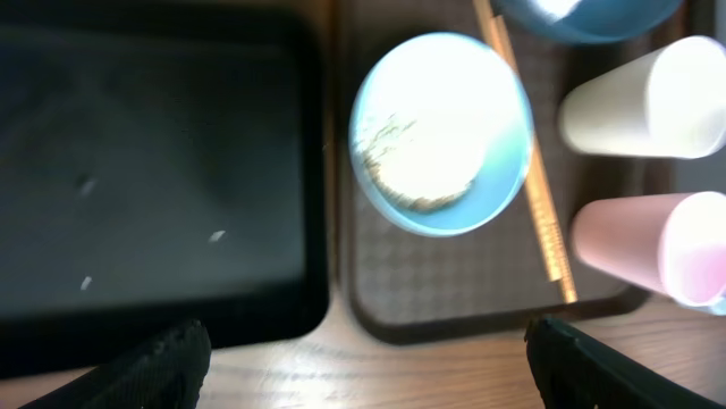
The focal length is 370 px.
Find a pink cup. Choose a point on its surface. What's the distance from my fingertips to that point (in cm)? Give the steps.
Where the fingertips would meet: pixel (362, 336), depth: about 9.5 cm
Pink cup: pixel (649, 239), depth: about 23.9 cm
Forward = object depth - fingertip depth = 23.9 - 9.5 = 14.4 cm
Right of the fingertips: about 18.6 cm
Down from the fingertips: about -1.2 cm
Distance = sqrt(forward^2 + right^2 + down^2) = sqrt(14.4^2 + 18.6^2 + (-1.2)^2) = 23.6 cm
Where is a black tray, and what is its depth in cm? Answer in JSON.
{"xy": [162, 94], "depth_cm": 21.8}
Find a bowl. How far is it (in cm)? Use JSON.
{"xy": [442, 68], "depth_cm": 23.9}
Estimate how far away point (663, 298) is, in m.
0.35
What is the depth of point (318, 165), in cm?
23.5
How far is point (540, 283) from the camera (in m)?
0.31
